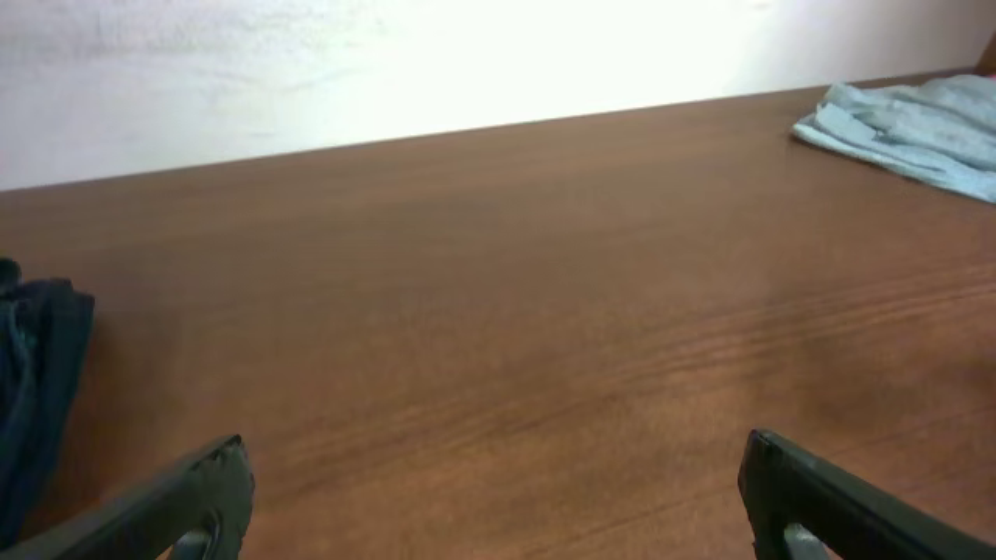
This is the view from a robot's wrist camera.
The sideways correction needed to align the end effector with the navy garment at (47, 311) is 24.8 centimetres to the left.
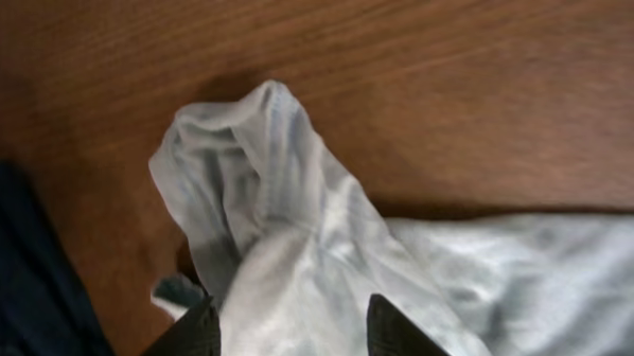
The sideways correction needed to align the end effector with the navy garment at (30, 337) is 12.1 centimetres to the left.
